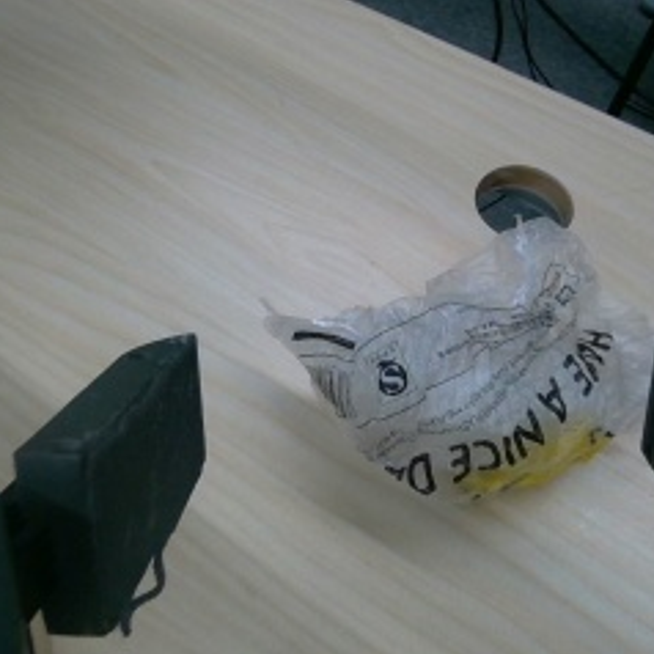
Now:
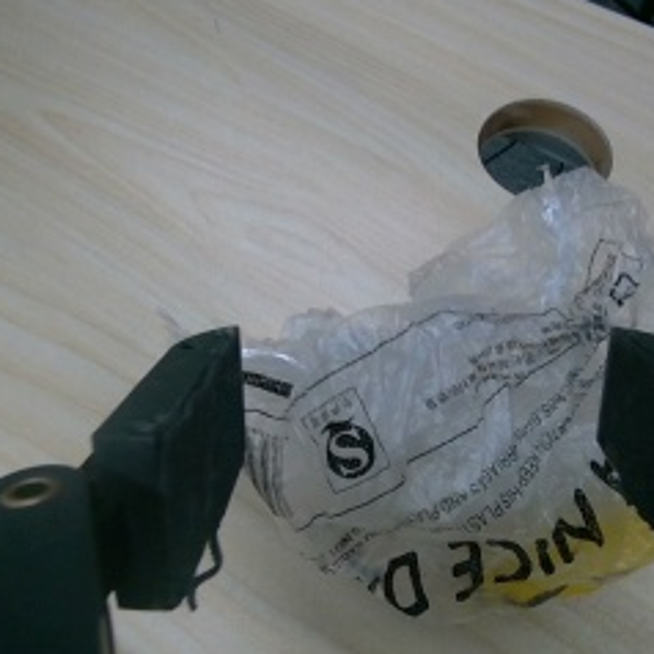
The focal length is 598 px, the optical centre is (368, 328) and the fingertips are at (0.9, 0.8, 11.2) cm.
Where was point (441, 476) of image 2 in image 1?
[447, 397]
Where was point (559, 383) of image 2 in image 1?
[520, 348]
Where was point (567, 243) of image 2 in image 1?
[531, 265]
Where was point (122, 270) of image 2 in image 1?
[215, 278]
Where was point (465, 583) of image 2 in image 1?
[459, 471]
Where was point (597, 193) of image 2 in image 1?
[551, 234]
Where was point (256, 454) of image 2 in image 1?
[335, 381]
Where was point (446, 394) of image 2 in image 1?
[450, 350]
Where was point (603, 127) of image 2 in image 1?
[567, 188]
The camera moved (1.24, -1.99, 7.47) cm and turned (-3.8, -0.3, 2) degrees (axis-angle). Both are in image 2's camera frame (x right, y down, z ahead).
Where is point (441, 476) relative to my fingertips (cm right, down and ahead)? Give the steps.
Match in image 1: (447, 397)
Lens distortion: small
With the camera's turn undone = (447, 397) rotated by (3.8, 0.3, -2) degrees = (451, 354)
Disparity in y = 354 - 476 = -122 px
Pixels from centre = 354 - 328 = 26 px
Depth = (focal length * move down - pixels from centre * move ahead) / disparity = (598 * (-1.99) - 26 * 7.47) / (-122) = (-1190.02 - 194.22) / (-122) = -1384.24 / (-122) = 11.3 cm
Right of the camera = (x - centre x) * depth / focal length = (441 - 368) * 11.3 / 598 = 1.4 cm
Down from the camera = (y - centre y) * depth / focal length = (476 - 328) * 11.3 / 598 = 2.8 cm
From the fingertips = (right, down, depth) - fingertips = (1.4, 2.8, 11.3) - (0.9, 0.8, 11.2) = (0.5, 2.0, 0.1) cm
If I closed now, would that point be between the fingertips? no
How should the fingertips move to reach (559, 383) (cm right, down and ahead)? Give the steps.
Match in image 1: (520, 348)
Lens distortion: small
With the camera's turn undone = (520, 348) rotated by (3.8, 0.3, -2) degrees = (523, 303)
Disparity in y = 303 - 383 = -80 px
Pixels from centre = 303 - 328 = -25 px
Depth = (focal length * move down - pixels from centre * move ahead) / disparity = (598 * (-1.99) - (-25) * 7.47) / (-80) = (-1190.02 - (-186.75)) / (-80) = -1003.27 / (-80) = 12.5 cm
Right of the camera = (x - centre x) * depth / focal length = (559 - 368) * 12.5 / 598 = 4.0 cm
Down from the camera = (y - centre y) * depth / focal length = (383 - 328) * 12.5 / 598 = 1.1 cm
From the fingertips = (right, down, depth) - fingertips = (4.0, 1.1, 12.5) - (0.9, 0.8, 11.2) = (3.1, 0.3, 1.3) cm
If I closed now, would that point be between the fingertips? maybe
